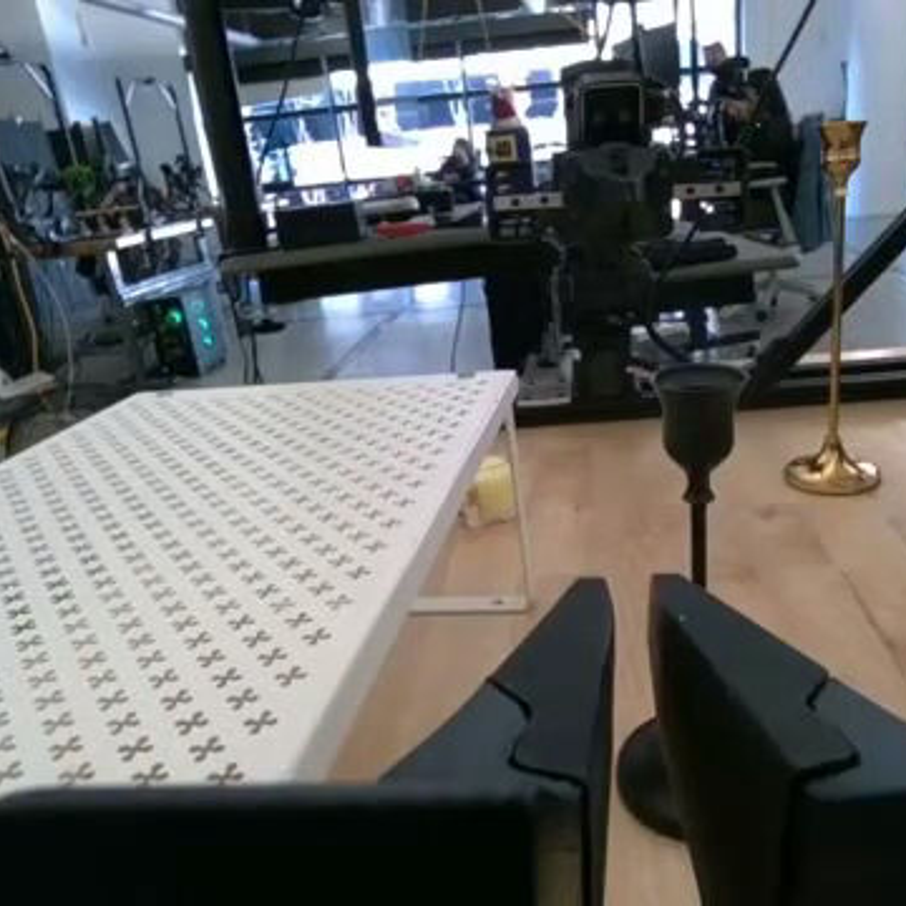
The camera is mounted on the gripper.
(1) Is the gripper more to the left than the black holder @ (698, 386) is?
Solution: yes
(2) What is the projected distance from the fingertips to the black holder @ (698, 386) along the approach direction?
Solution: about 16cm
